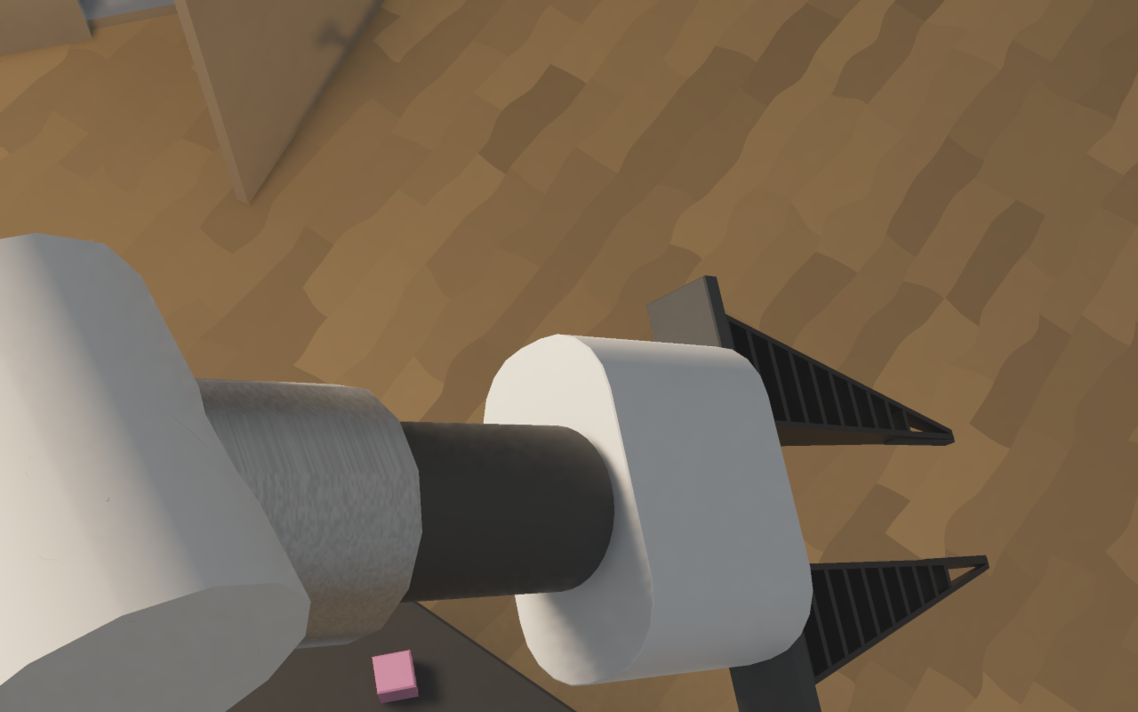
Input: camera to the block at x=395, y=676 distance pls
Output: about 2.8 feet
Input: camera to pixel x=889, y=371 distance pls
Output: about 5.7 feet
Input: camera to pixel x=788, y=419 distance pls
Output: about 1.6 feet
Input: camera to pixel x=399, y=651 distance pls
Output: about 2.8 feet
Input: camera to pixel x=514, y=650 distance pls
Output: about 5.3 feet
Input: camera to pixel x=439, y=606 distance pls
Output: about 5.4 feet
Input: What's the depth to pixel x=385, y=537?
Output: about 1.1 feet
